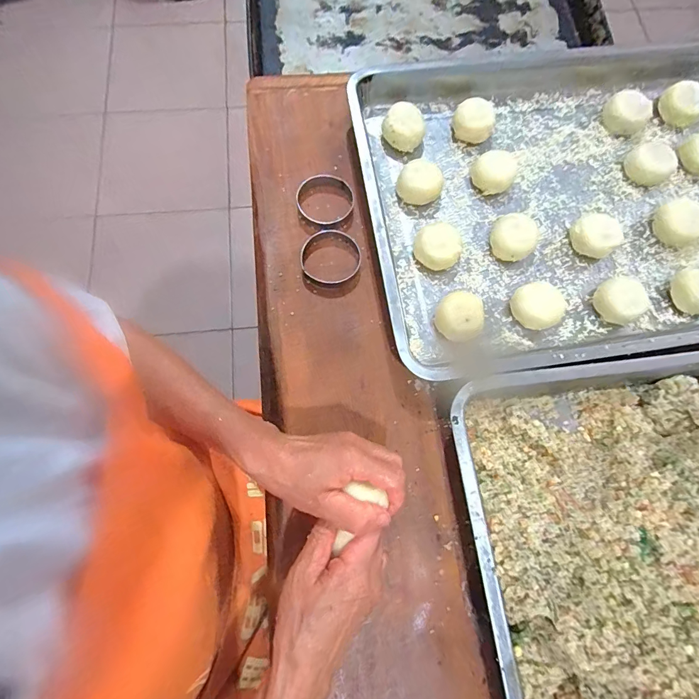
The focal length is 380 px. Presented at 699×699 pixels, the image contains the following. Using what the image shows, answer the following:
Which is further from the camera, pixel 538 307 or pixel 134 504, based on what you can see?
pixel 538 307

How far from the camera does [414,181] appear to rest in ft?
1.505

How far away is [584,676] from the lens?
0.293 m

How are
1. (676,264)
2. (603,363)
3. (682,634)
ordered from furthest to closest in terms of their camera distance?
1. (676,264)
2. (603,363)
3. (682,634)

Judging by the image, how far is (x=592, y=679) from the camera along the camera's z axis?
292 mm

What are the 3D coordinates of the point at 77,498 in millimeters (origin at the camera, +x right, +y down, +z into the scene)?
(-150, 82, 212)

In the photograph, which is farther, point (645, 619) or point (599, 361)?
point (599, 361)

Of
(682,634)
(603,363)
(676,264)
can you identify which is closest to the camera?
(682,634)

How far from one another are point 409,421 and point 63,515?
0.288 m

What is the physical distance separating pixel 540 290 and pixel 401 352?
0.621 ft

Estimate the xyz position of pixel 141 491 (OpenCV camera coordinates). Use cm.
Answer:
(-14.0, 9.6, 25.9)

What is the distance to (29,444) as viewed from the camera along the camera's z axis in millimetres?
192

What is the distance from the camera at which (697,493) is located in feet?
1.011

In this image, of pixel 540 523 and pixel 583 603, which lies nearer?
pixel 583 603

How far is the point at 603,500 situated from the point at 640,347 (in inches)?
6.29

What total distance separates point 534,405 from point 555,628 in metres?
0.190

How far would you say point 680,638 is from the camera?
10.85 inches

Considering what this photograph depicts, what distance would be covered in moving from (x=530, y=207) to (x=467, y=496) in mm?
339

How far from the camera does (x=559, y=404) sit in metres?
0.401

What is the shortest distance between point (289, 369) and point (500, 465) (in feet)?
0.752

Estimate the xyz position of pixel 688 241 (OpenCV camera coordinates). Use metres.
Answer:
(0.408, -0.130, 0.463)

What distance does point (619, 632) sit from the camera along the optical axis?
0.285m

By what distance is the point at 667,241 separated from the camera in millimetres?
468
